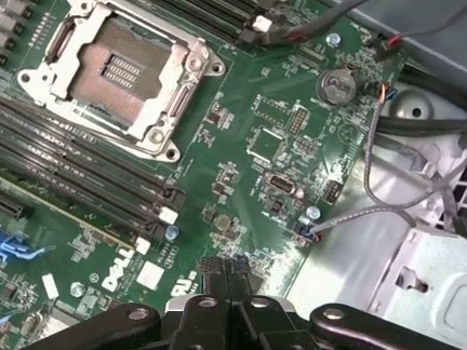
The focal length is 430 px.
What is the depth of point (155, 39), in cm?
24.3
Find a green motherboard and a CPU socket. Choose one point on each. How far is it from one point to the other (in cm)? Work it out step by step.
Green motherboard: at (267, 149), depth ≈ 24.6 cm
CPU socket: at (121, 72), depth ≈ 24.3 cm
Difference in the image plane ≈ 9.4 cm
Depth difference = 24.6 − 24.3 = 0.3 cm
Distance = √(difference in the image plane² + depth difference²) = √(9.4² + 0.3²) = 9.4 cm
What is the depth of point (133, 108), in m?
0.241
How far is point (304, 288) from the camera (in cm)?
26.0
